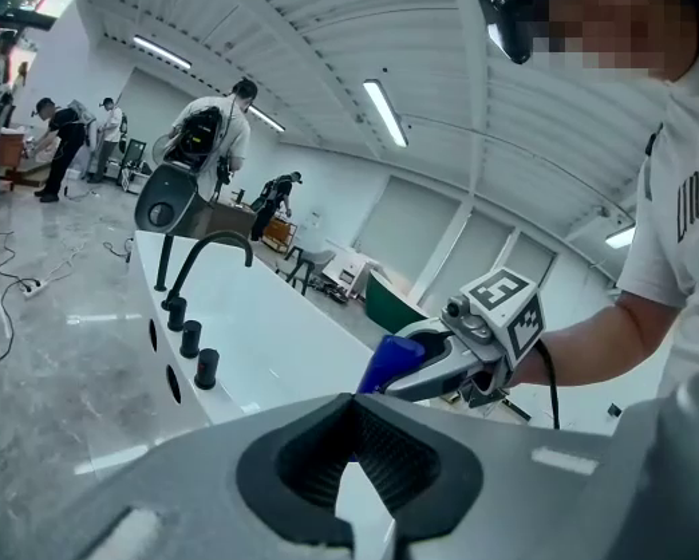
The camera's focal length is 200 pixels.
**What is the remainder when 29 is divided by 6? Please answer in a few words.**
The remainder is 5.

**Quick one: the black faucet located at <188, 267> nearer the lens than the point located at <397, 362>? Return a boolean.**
False

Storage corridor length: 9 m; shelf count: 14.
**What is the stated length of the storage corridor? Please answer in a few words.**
9 m

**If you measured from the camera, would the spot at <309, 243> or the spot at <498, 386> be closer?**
The spot at <498, 386>, by the look of it.

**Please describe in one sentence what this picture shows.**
A wide-angle view from a gripper shows a person in a white shirt using a hand-held device with printed markers to hold a blue object near a white basin, while other people work in the large room behind.

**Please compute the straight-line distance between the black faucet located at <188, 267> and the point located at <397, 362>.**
Around 58.0 cm.

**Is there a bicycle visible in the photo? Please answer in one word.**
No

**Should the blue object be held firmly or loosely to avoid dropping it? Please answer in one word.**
Firmly

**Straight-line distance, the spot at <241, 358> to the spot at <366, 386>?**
The distance is about 106.4 cm.

